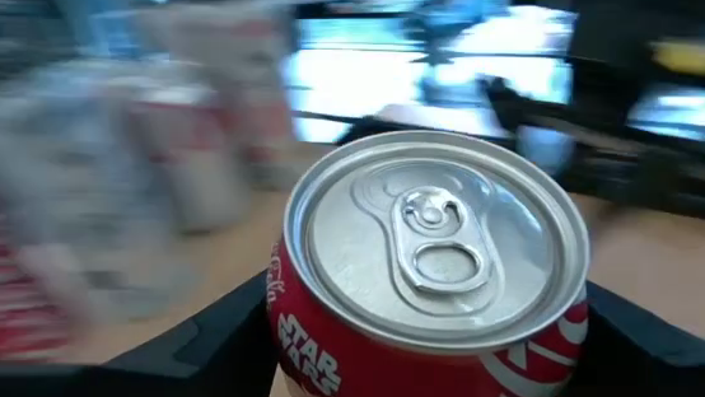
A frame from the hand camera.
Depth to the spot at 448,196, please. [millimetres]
approx. 79 millimetres
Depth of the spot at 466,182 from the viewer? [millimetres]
approx. 83 millimetres
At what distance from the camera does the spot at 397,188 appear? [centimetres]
approx. 8.1 centimetres
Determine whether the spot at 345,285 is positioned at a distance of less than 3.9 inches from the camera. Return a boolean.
true
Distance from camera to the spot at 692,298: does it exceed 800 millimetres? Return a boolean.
false
